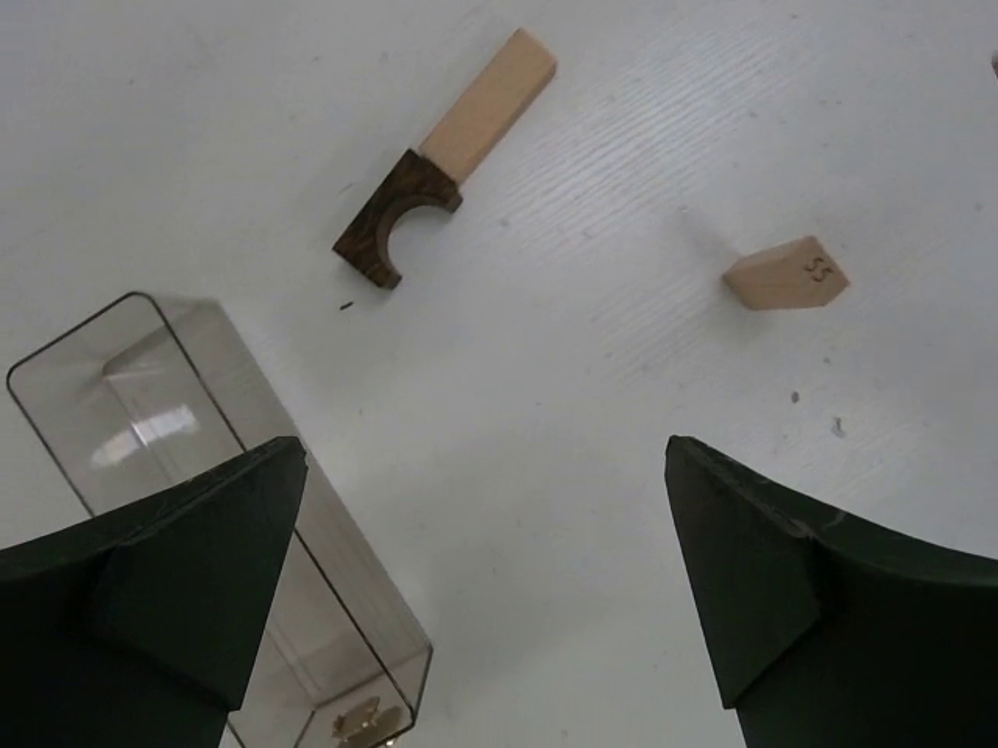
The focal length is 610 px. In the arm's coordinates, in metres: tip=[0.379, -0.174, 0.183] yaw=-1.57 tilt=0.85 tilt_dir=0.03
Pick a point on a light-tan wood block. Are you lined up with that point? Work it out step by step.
Light-tan wood block: pixel (521, 69)
Spot straight below the gripper: (504, 401)
Error right in the image: about 0.011 m
Error up in the image: about 0.159 m
Image right, in the arm's axes = (cos(yaw), sin(yaw)) = (cos(-1.57), sin(-1.57)) = (0.001, -1.000)
Image up, in the arm's axes = (-sin(yaw), cos(yaw)) = (1.000, 0.001)
Move = error right * image right + error up * image up = 0.011 * (0.001, -1.000) + 0.159 * (1.000, 0.001) = (0.159, -0.011) m
New position = tip + move = (0.379, -0.174) + (0.159, -0.011) = (0.538, -0.185) m
Length of the move = sqrt(0.159^2 + (-0.011)^2) = 0.159 m
Lined up (within 0.02 m)? 0.159 >= 0.02, so no
